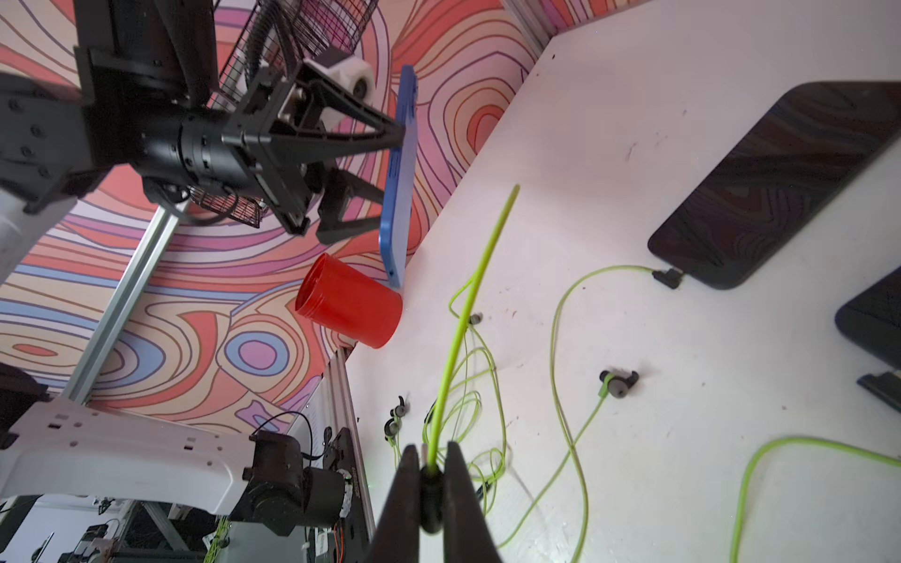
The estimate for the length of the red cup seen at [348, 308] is 184 millimeters.
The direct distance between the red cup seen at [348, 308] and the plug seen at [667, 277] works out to 421 millimeters.
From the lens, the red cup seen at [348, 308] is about 514 millimeters away.
